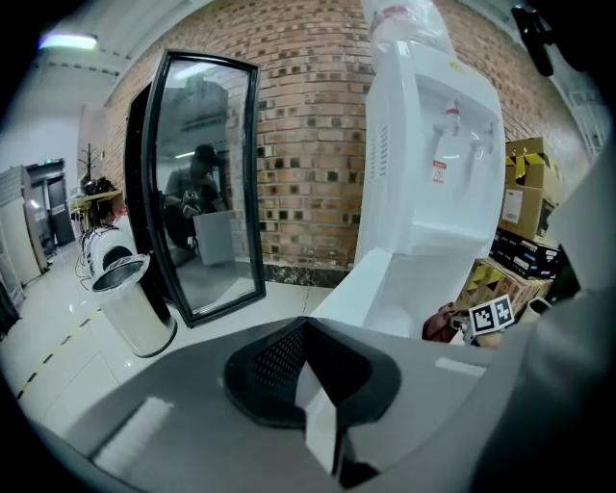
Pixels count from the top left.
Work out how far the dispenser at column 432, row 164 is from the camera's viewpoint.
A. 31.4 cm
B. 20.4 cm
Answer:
B
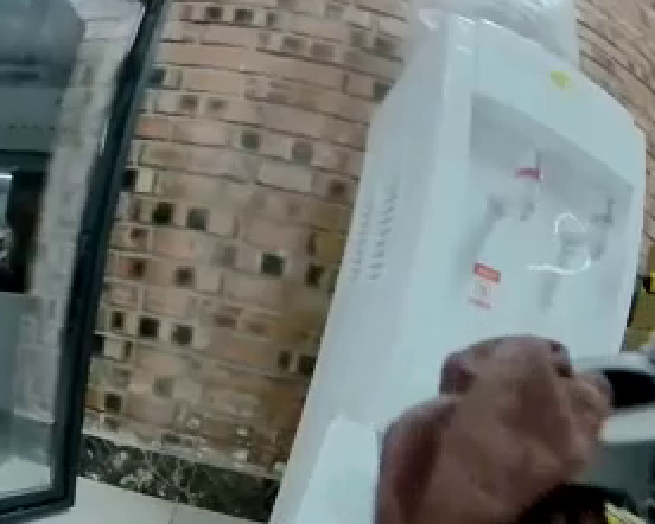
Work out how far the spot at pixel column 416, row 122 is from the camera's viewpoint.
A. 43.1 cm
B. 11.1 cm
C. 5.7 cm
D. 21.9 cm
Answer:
A
